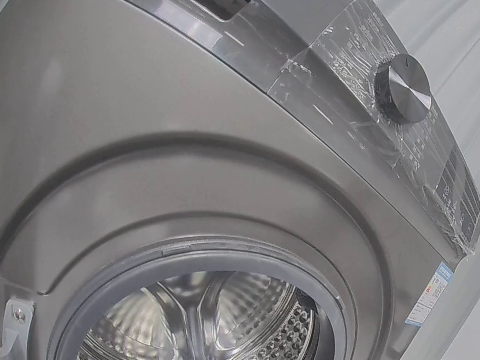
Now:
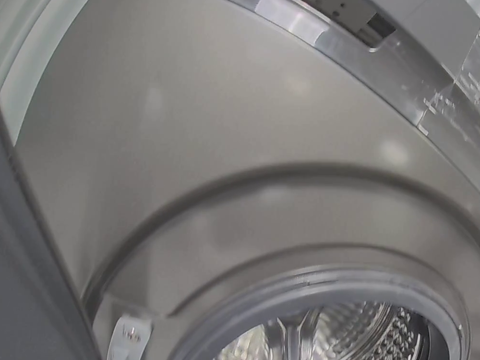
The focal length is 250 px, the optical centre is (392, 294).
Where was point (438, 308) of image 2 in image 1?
[310, 278]
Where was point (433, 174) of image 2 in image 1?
[288, 141]
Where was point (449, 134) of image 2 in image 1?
[306, 101]
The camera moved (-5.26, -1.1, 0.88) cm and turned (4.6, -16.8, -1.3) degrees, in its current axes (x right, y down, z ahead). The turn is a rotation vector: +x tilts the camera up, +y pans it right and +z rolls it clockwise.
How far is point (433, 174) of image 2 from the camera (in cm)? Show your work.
Same point in image 1: (288, 141)
Lens distortion: too large to triangulate
Depth by eye ≈ 16.6 cm
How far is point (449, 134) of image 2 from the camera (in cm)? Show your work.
Same point in image 1: (306, 101)
Lens distortion: too large to triangulate
Depth by eye ≈ 15.6 cm
